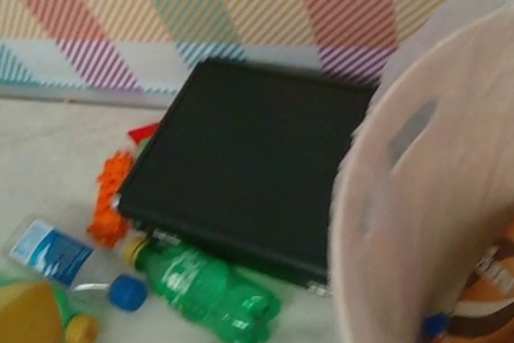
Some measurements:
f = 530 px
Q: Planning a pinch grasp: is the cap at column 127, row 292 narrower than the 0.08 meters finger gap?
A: Yes.
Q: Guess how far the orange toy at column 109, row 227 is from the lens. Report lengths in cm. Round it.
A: The camera is 55 centimeters from the orange toy at column 109, row 227.
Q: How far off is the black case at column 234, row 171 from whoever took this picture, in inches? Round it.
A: Estimated at 20 inches.
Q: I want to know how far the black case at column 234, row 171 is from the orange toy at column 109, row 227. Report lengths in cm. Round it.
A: Best guess: 16 centimeters.
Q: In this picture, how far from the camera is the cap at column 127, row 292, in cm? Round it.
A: Roughly 49 centimeters from the viewpoint.
